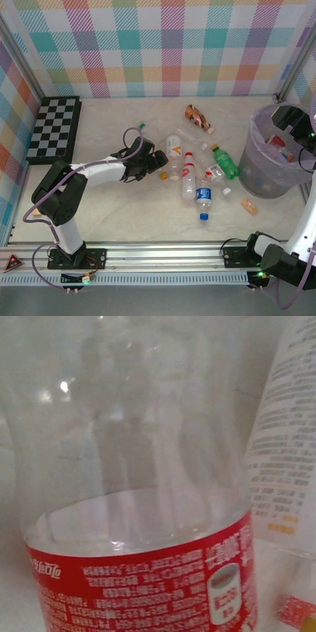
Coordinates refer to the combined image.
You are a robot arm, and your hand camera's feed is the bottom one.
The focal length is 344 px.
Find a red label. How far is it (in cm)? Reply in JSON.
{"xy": [141, 593], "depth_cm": 6.8}
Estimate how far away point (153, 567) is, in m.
0.07
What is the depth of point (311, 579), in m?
0.18
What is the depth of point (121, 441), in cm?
12.3
